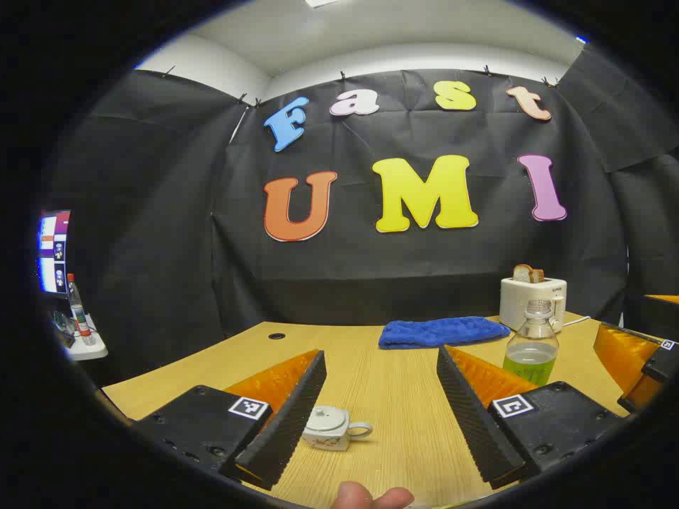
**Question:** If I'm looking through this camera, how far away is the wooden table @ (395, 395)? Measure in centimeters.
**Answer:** 29.1 cm

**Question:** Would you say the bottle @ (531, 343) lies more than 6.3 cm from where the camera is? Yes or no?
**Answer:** yes

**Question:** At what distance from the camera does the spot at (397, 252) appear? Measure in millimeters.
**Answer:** 672 mm

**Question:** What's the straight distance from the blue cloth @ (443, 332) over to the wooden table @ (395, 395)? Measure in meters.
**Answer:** 0.265 m

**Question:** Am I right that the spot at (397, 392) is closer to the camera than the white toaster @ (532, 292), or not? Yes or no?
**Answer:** yes

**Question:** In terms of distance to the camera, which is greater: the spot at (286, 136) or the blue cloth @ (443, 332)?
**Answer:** the spot at (286, 136)

